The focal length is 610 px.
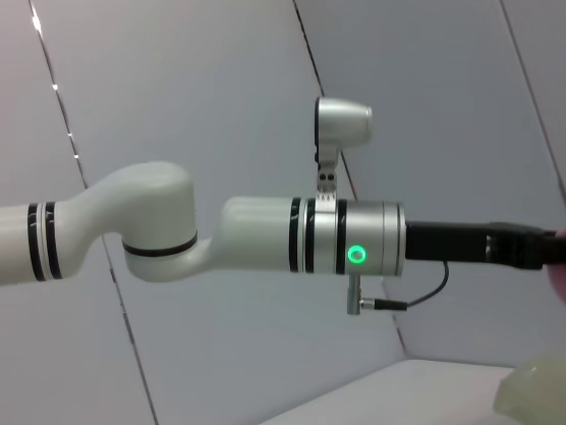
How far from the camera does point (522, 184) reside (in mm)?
687

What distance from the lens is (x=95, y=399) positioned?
813mm

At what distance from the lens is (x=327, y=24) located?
947mm

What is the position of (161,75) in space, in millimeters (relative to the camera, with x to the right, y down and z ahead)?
(-178, -200, 906)

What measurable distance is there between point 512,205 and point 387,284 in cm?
32.3

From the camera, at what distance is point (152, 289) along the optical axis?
86.2 centimetres

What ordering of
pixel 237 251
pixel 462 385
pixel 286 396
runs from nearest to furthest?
pixel 237 251 → pixel 462 385 → pixel 286 396

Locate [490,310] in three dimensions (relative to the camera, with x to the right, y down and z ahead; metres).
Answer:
(0.264, 0.125, 0.790)

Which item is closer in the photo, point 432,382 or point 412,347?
point 432,382

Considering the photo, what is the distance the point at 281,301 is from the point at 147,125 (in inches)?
12.83

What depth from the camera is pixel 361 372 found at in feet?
3.172

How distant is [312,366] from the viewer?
937 mm

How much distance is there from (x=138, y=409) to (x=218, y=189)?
1.066 ft

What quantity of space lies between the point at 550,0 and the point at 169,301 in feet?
1.954

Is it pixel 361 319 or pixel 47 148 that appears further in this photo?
pixel 361 319

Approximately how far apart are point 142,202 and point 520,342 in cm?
52.2

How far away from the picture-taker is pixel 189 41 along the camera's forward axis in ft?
3.050

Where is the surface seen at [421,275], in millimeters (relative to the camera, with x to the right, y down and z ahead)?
(203, 92, 902)

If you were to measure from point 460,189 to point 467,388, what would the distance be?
0.806ft

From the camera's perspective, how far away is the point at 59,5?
863 mm

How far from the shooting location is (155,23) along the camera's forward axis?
91.2cm

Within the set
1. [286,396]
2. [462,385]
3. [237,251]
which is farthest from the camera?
[286,396]
